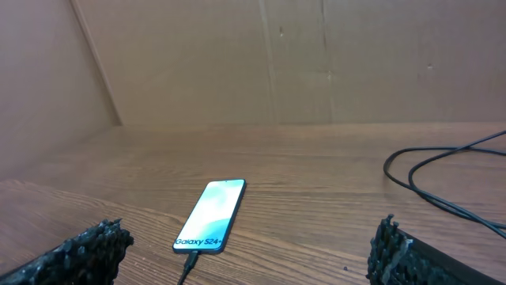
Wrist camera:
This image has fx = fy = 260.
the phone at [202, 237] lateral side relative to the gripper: left
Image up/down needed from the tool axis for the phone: down
